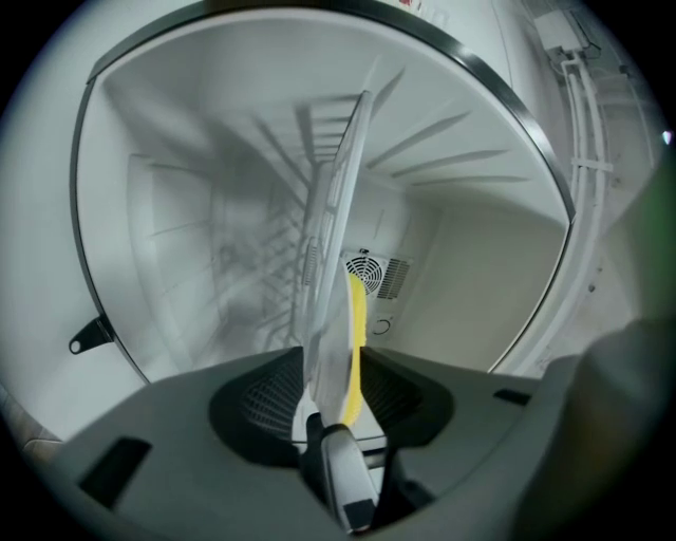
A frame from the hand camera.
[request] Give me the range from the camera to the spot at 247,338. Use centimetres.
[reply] I'd estimate 29 centimetres.
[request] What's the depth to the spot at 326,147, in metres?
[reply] Around 0.15 metres.
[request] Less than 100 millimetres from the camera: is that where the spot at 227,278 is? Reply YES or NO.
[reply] NO.
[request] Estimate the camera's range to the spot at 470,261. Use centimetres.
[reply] It's roughly 20 centimetres from the lens.
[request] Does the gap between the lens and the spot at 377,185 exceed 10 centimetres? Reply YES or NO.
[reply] YES.
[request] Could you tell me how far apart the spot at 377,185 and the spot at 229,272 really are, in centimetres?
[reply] Somewhere around 30 centimetres.
